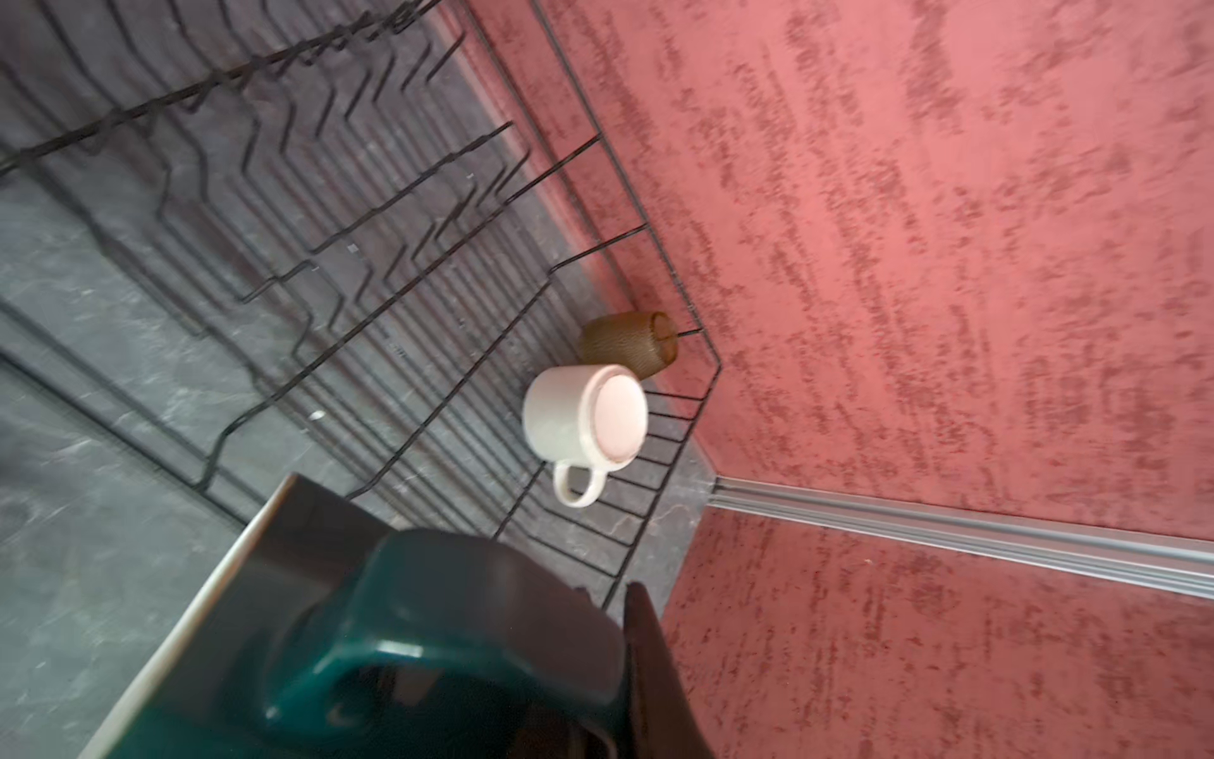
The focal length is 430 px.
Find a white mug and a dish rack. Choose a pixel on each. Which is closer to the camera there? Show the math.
White mug: at (583, 407), depth ≈ 33.1 cm
Dish rack: at (313, 248), depth ≈ 29.6 cm
Comparison: 29.6 < 33.1
Closer: dish rack
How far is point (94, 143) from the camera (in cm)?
23.0
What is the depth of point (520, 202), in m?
0.422
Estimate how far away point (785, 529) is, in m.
0.607
